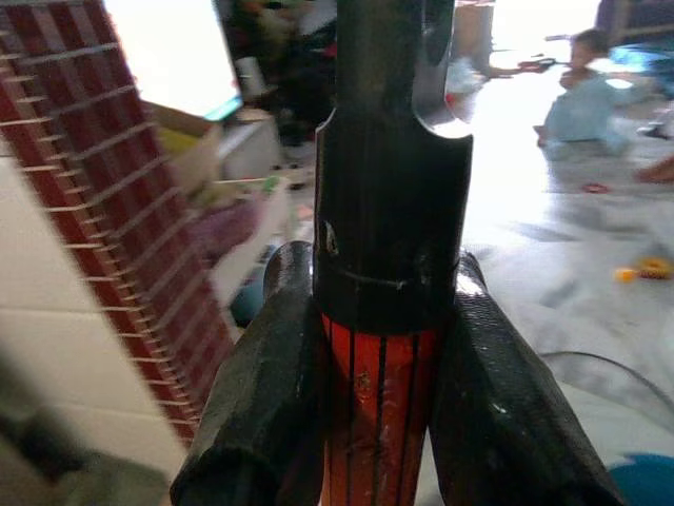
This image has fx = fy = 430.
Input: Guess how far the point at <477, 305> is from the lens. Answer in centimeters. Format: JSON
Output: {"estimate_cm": 7.0}
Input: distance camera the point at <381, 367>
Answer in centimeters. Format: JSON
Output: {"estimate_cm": 6.7}
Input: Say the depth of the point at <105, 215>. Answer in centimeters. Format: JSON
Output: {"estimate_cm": 48.2}
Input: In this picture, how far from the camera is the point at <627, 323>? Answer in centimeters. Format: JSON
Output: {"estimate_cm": 100.1}
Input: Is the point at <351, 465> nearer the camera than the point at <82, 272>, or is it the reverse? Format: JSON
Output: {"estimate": "point at <351, 465>"}
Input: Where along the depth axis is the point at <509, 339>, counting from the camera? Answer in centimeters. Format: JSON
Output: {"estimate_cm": 6.4}
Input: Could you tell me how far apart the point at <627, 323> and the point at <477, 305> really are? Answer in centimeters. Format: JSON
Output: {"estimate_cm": 114.8}
